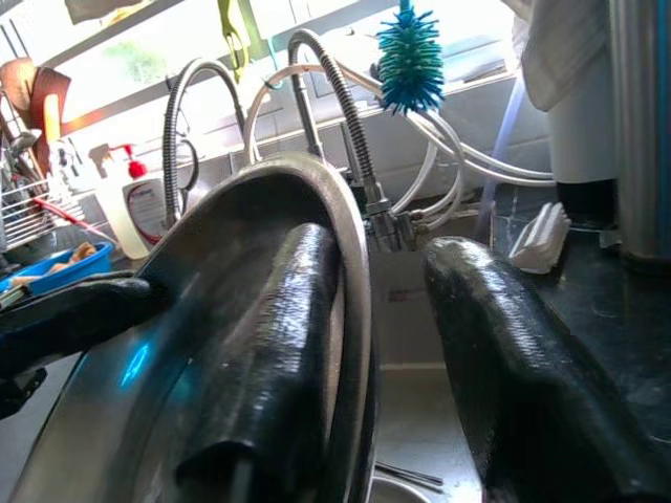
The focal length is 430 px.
the bowl at column 158, row 398 compared to the spot at column 251, row 316, nearer: The spot at column 251, row 316.
Distance (the bowl at column 158, row 398, the spot at column 237, row 260): 3.2 inches.
deeper of the spot at column 646, row 191 and the spot at column 21, row 203: The spot at column 21, row 203.
the spot at column 489, row 99 distance to camera: 18.2 inches.
the spot at column 237, row 260 range from camera: 8.1 inches.
